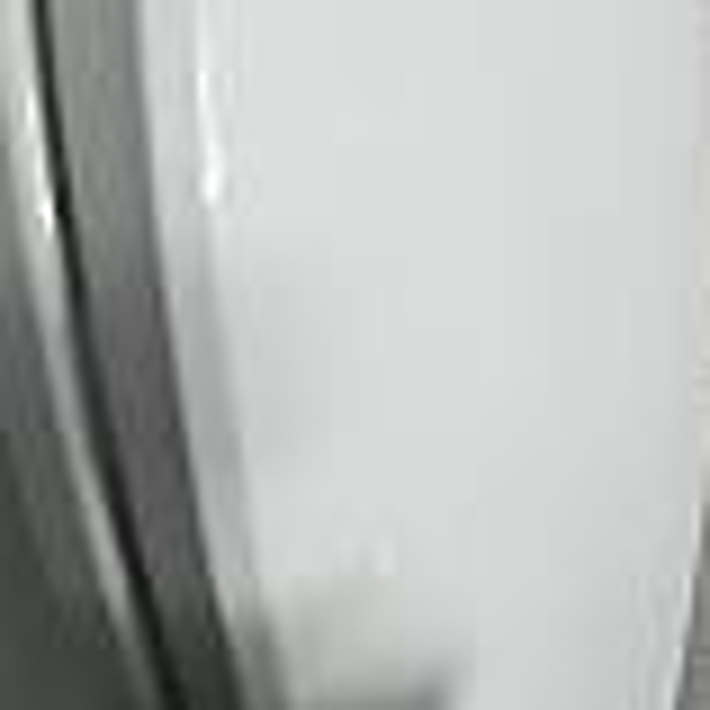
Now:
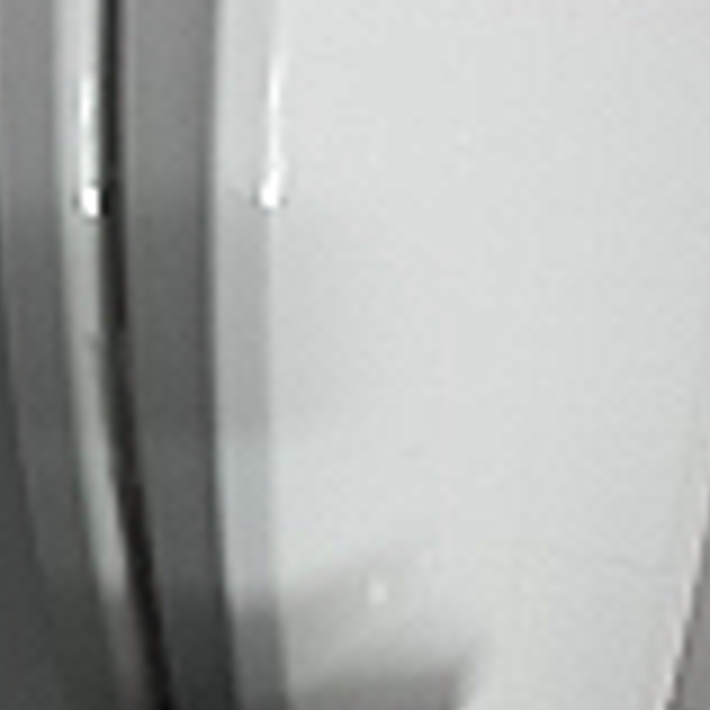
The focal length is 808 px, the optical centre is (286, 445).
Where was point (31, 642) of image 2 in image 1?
[29, 628]
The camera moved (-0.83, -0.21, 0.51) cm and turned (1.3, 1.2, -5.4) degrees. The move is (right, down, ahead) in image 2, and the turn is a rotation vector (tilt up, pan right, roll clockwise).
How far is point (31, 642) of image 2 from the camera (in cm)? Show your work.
Same point in image 1: (29, 628)
Lens distortion: small
Without the rotation = (29, 628) rotated by (-1.3, -1.2, 5.4) degrees = (-8, 623)
Parallax in x = -8 - 31 = -39 px
Pixels from centre = -8 - 286 = -294 px
Depth = (focal length * move right - pixels from centre * move ahead) / parallax = (808 * (-0.83) - (-294) * 0.51) / (-39) = (-670.64 - (-149.94)) / (-39) = -520.7 / (-39) = 13.4 cm
